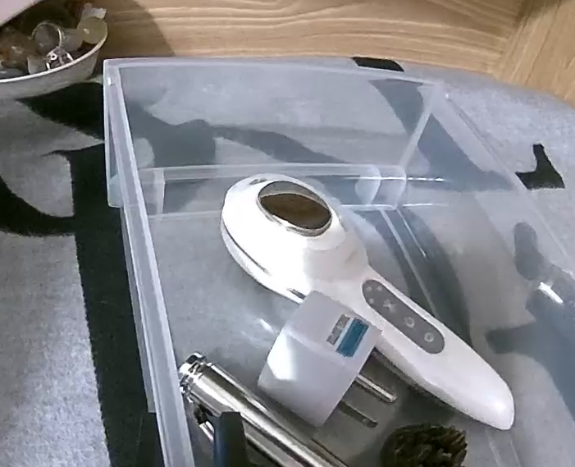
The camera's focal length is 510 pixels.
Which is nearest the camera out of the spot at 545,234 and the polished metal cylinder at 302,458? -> the polished metal cylinder at 302,458
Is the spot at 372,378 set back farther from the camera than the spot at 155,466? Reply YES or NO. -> YES
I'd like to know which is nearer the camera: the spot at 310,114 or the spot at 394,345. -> the spot at 394,345
